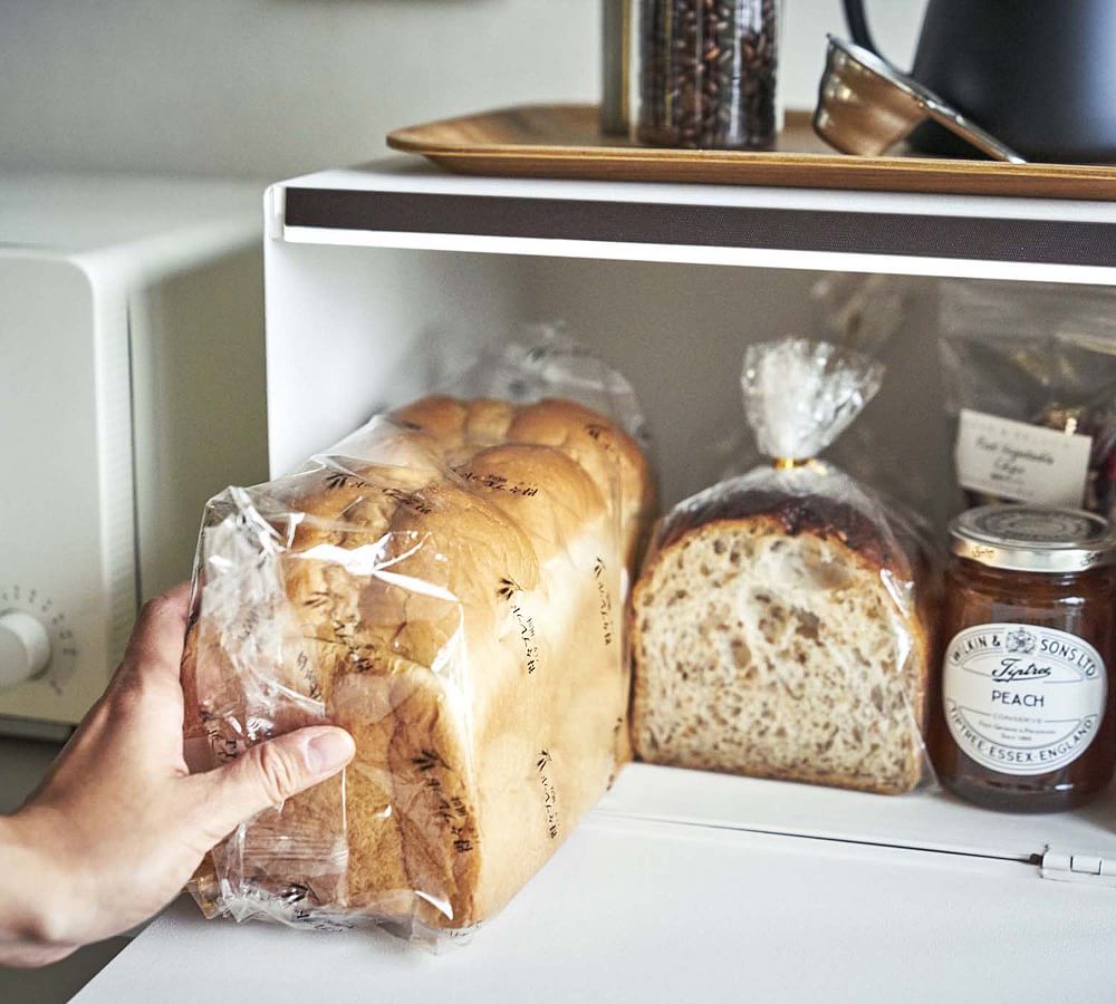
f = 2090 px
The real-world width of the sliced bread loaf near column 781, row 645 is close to 12 centimeters.
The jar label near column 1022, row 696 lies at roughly 77 centimeters from the camera.
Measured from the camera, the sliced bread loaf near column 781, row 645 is 80 centimeters away.
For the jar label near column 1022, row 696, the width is 6 centimeters.
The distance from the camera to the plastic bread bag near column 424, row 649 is 69 centimeters.
